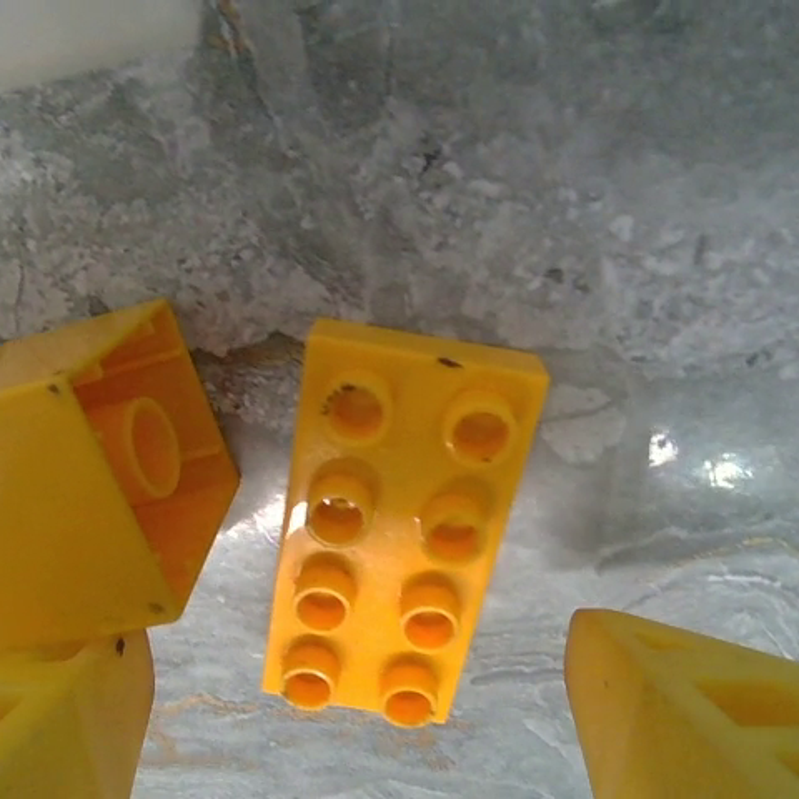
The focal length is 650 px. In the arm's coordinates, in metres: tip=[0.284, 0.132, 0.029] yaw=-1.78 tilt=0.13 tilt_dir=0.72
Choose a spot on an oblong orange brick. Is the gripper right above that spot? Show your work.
Oblong orange brick: pixel (403, 520)
Going straight down, the gripper lands at: (363, 615)
Error right in the image ≈ 0.005 m
Error up in the image ≈ 0.018 m
Image right, in the arm's axes = (cos(yaw), sin(yaw)) = (cos(-1.78), sin(-1.78)) = (-0.208, -0.978)
Image up, in the arm's axes = (-sin(yaw), cos(yaw)) = (0.978, -0.208)
Move = error right * image right + error up * image up = 0.005 * (-0.208, -0.978) + 0.018 * (0.978, -0.208) = (0.017, -0.009) m
New position = tip + move = (0.284, 0.132) + (0.017, -0.009) = (0.301, 0.123) m
Distance to move = sqrt(0.017^2 + (-0.009)^2) = 0.019 m
Lined up (within 0.02 m)? 0.019 < 0.02, so yes
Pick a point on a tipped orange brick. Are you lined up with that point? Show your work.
Tipped orange brick: pixel (17, 500)
Going straight down, the gripper lands at: (363, 615)
Error right in the image ≈ -0.035 m
Error up in the image ≈ 0.032 m
Image right, in the arm's axes = (cos(yaw), sin(yaw)) = (cos(-1.78), sin(-1.78)) = (-0.208, -0.978)
Image up, in the arm's axes = (-sin(yaw), cos(yaw)) = (0.978, -0.208)
Move = error right * image right + error up * image up = -0.035 * (-0.208, -0.978) + 0.032 * (0.978, -0.208) = (0.039, 0.028) m
New position = tip + move = (0.284, 0.132) + (0.039, 0.028) = (0.323, 0.160) m
Distance to move = sqrt(0.039^2 + 0.028^2) = 0.048 m
Lined up (within 0.02 m)? 0.048 >= 0.02, so no
